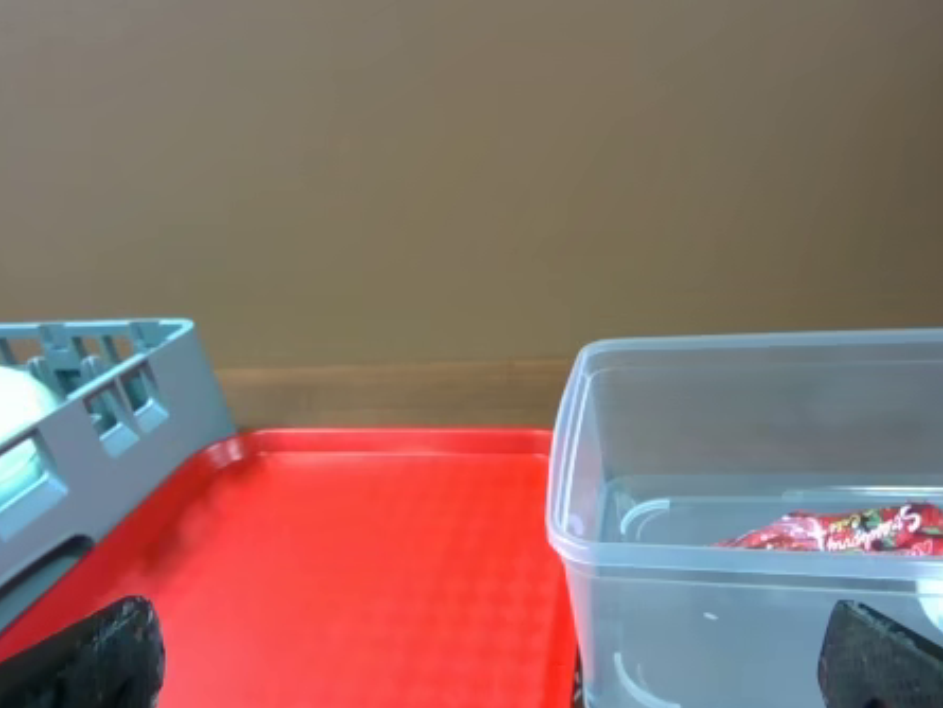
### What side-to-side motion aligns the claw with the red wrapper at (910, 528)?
The horizontal offset in the image from the tool tip to the red wrapper at (910, 528) is 21.1 centimetres right.

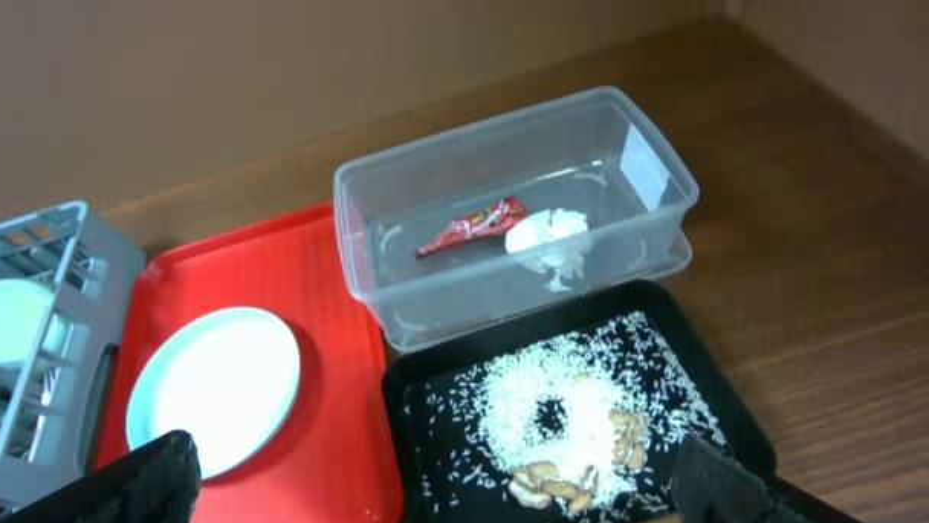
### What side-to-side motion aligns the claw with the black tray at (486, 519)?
The horizontal offset in the image from the tool tip to the black tray at (486, 519) is 3.9 centimetres right.

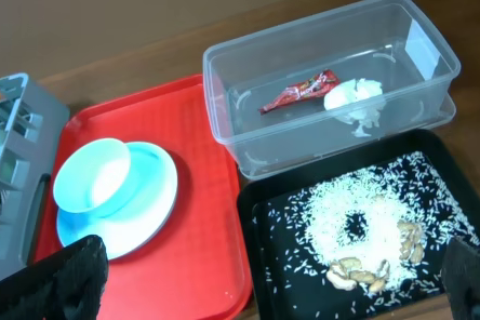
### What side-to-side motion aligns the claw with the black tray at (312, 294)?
The horizontal offset in the image from the tool tip to the black tray at (312, 294) is 4.2 centimetres right.

